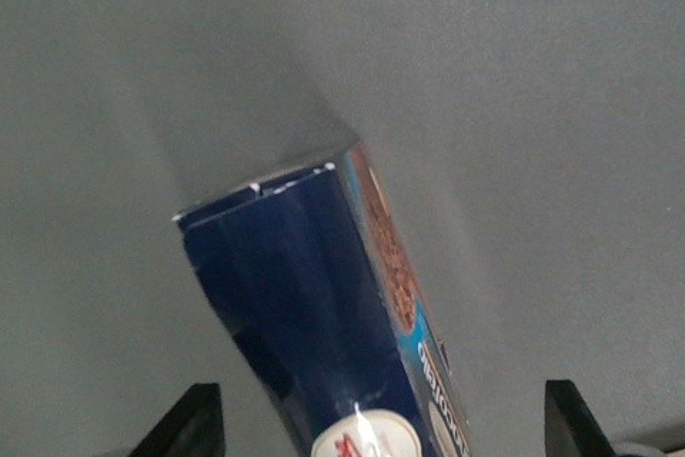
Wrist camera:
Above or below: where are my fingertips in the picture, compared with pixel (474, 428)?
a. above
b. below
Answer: a
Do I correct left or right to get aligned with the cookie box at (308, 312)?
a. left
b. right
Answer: a
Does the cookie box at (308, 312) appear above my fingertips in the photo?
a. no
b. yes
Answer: b
